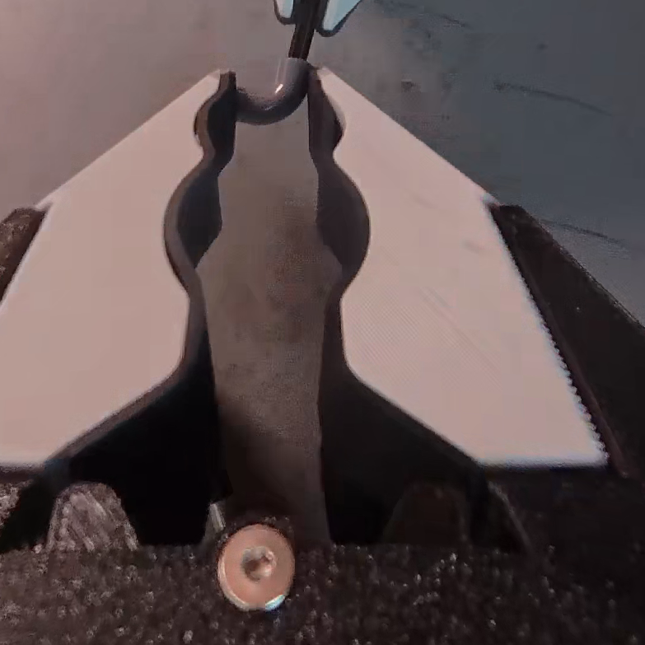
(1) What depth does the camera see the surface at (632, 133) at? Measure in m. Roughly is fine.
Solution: The estimated depth of the surface at (632, 133) from the camera is 0.18 m.
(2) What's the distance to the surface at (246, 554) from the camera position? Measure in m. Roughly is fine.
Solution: The surface at (246, 554) is at a depth of 0.06 m.
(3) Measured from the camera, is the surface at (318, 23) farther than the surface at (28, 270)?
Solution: Yes.
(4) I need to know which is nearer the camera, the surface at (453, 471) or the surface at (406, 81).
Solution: Comparing the surface at (453, 471) and the surface at (406, 81), the smaller distance from the camera belongs to the surface at (453, 471).
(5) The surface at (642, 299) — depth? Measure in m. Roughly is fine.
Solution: From the lens, the surface at (642, 299) is about 0.18 m away.
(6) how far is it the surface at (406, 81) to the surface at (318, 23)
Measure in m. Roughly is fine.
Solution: The distance from the surface at (406, 81) to the surface at (318, 23) is 0.04 m.
